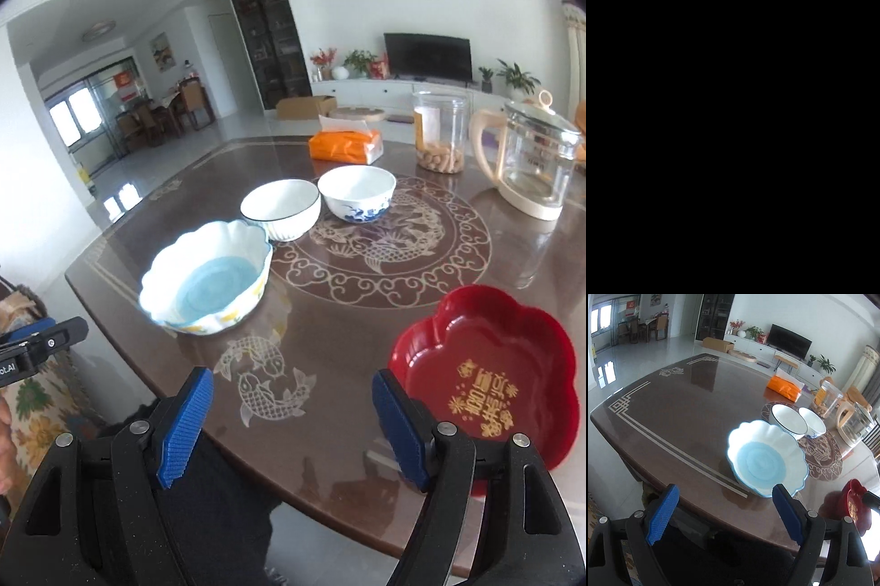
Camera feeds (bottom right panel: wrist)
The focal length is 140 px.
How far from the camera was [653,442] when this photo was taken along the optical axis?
266 mm

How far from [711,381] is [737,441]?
1.079 ft

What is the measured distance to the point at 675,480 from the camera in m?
0.23

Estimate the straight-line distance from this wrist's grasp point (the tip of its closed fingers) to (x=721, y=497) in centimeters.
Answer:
12.3

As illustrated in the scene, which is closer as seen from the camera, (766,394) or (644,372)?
(766,394)

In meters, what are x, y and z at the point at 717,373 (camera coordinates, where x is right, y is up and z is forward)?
(-0.067, 0.287, 0.547)

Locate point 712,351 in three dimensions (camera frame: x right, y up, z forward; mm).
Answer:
(-430, 1894, 2481)

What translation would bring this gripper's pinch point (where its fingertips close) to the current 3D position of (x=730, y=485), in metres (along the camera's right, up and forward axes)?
(0.003, -0.043, 0.126)

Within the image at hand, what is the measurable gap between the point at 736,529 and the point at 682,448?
0.19m

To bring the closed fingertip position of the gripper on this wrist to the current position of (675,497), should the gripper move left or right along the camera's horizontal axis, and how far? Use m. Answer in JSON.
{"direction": "left", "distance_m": 0.039}

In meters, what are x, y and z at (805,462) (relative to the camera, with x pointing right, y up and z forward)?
(0.155, -0.046, 0.270)

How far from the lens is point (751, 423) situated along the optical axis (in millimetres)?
297

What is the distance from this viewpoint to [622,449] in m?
0.23

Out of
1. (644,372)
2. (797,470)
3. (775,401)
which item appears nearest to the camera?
(797,470)

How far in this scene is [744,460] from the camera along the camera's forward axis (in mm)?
286

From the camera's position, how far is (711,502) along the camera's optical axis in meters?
0.22

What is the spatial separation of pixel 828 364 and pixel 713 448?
3.08 meters

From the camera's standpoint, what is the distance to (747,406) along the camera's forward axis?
1.423ft

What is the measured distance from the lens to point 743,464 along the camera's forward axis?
27.9cm

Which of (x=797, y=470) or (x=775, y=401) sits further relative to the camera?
(x=775, y=401)

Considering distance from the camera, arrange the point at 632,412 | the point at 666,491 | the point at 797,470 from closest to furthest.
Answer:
the point at 666,491 < the point at 797,470 < the point at 632,412

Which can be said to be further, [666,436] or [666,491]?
[666,436]

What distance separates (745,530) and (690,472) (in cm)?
14.9

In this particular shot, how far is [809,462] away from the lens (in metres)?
0.35

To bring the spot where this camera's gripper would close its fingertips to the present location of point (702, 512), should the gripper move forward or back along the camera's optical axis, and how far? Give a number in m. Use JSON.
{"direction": "forward", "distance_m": 0.082}

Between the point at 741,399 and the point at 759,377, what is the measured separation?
277 millimetres

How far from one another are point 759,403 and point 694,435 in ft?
0.88
